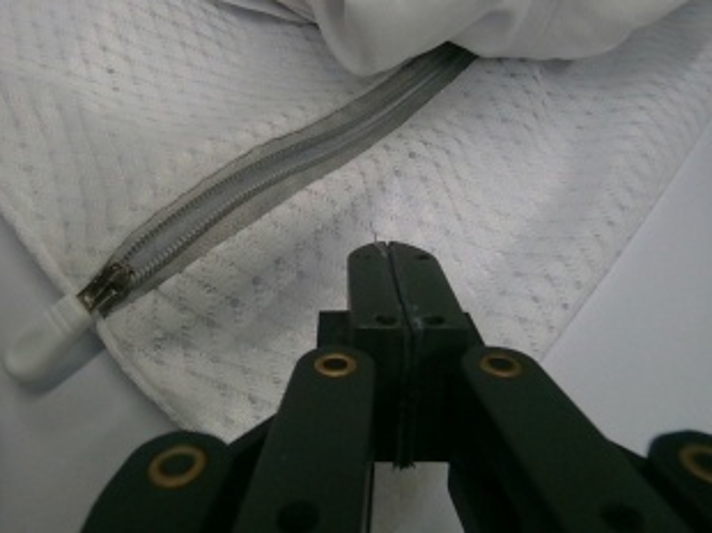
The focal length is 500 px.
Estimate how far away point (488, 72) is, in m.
0.157
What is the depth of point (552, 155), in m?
0.143
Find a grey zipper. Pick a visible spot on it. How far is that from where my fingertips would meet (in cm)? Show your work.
Where the fingertips would meet: at (378, 290), depth ≈ 11.4 cm
Grey zipper: at (274, 178), depth ≈ 12.7 cm
Ahead = object depth - fingertip depth = 12.7 - 11.4 = 1.3 cm
Right of the fingertips ≈ -2.5 cm
Down from the fingertips ≈ -2.8 cm
Distance = sqrt(ahead^2 + right^2 + down^2) = sqrt(1.3^2 + (-2.5)^2 + (-2.8)^2) = 4.0 cm
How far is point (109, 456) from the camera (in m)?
0.096
